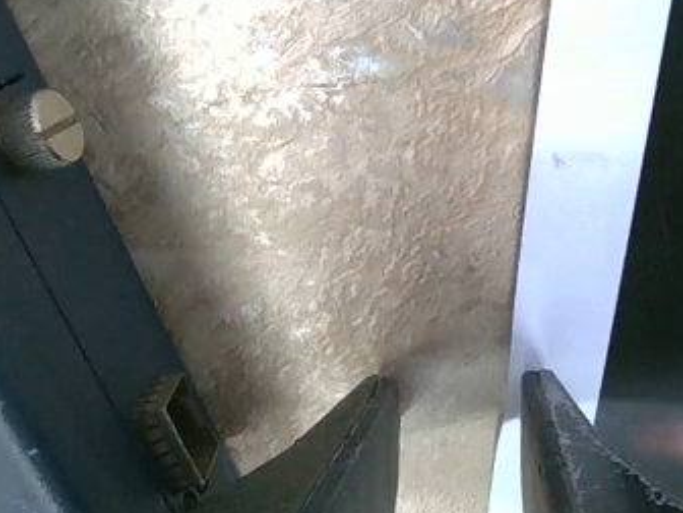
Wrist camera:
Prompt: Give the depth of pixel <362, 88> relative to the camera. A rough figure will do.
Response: Somewhere near 130 mm.

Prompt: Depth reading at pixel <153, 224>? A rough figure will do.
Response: Maybe 145 mm.

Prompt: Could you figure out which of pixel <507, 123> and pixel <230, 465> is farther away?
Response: I think pixel <230, 465>.

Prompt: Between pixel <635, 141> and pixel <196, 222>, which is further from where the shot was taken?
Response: Pixel <196, 222> is deeper.

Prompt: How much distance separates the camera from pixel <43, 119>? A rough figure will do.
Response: Looks like 116 mm.

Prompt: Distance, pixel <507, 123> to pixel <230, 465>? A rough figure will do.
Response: Approximately 78 mm.

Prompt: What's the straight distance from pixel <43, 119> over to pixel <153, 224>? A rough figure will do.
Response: roughly 32 mm

